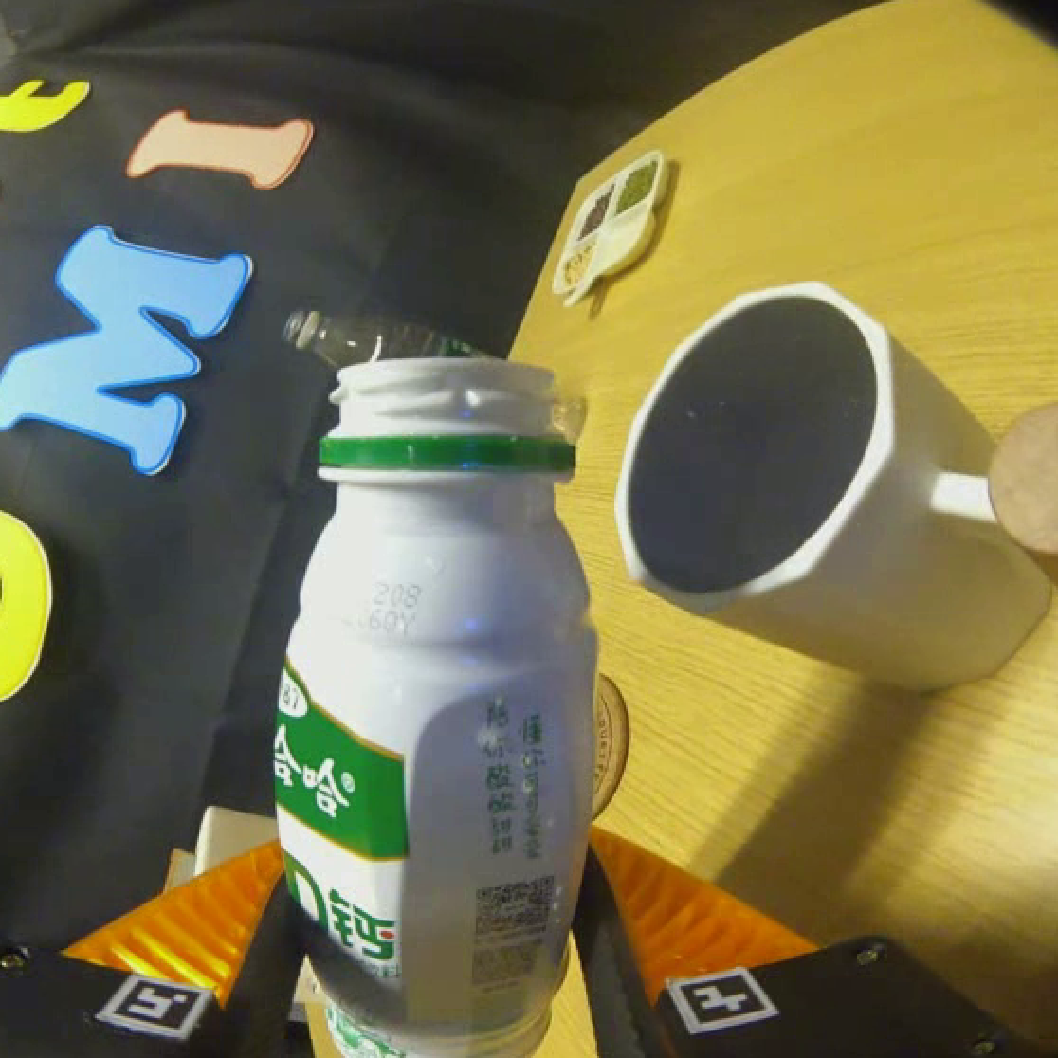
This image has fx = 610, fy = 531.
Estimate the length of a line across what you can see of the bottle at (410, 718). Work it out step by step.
Actual size ≈ 4.8 cm
Opposite edges: (280, 715), (591, 723)
Size in pixels = sqrt((591 - 280)^2 + (723 - 715)^2) = 311 px
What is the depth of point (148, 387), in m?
0.663
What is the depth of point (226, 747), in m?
0.691
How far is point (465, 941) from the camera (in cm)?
8.8
